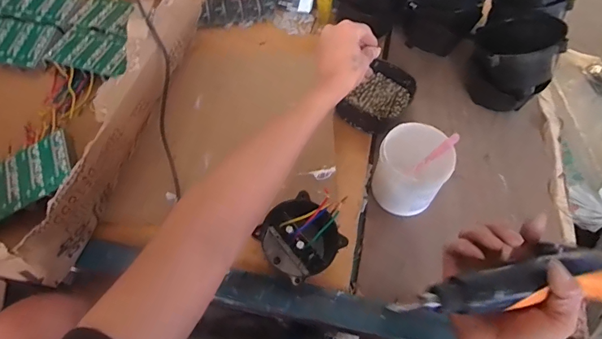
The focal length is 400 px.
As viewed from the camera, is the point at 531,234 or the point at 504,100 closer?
the point at 531,234

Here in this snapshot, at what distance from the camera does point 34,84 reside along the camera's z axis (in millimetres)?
598

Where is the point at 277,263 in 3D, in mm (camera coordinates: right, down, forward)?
(-31, 123, 523)

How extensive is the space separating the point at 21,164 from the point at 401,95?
1.825 feet

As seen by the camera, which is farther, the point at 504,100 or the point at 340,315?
the point at 504,100

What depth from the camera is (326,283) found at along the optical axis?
1.775ft

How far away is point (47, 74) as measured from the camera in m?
0.61

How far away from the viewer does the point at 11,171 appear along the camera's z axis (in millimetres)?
483

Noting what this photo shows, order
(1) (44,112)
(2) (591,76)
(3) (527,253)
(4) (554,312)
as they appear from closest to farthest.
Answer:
(4) (554,312), (3) (527,253), (1) (44,112), (2) (591,76)

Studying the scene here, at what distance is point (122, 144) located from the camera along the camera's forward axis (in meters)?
0.53

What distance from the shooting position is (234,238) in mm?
377

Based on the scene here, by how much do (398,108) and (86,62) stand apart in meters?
0.49

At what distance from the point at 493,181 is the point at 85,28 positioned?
69.5 cm

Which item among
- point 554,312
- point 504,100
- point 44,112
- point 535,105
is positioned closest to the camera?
point 554,312

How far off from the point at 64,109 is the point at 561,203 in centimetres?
75.5

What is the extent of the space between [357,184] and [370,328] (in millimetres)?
209

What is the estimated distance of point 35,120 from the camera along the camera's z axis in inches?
21.92

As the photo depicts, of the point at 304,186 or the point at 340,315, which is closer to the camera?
the point at 340,315

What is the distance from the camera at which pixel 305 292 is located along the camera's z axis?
0.52 meters

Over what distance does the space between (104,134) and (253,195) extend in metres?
0.22

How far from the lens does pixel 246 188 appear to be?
0.39 metres

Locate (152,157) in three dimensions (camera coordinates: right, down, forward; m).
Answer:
(-0.222, -0.017, 0.595)

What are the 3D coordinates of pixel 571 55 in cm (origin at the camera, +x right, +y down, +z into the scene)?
(103.8, -43.9, 153.0)
